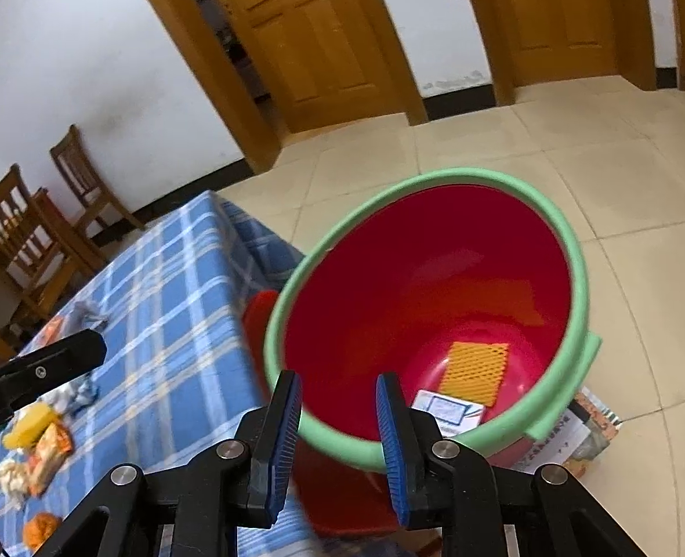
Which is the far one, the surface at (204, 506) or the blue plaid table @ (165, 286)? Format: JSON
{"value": "blue plaid table @ (165, 286)"}
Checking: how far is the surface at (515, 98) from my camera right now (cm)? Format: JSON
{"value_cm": 146.5}
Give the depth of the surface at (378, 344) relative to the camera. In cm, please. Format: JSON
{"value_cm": 41.6}
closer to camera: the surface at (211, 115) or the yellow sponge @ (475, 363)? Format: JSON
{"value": "yellow sponge @ (475, 363)"}
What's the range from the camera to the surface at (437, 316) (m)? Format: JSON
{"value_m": 0.439}
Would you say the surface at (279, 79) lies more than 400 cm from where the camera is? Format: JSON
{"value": false}
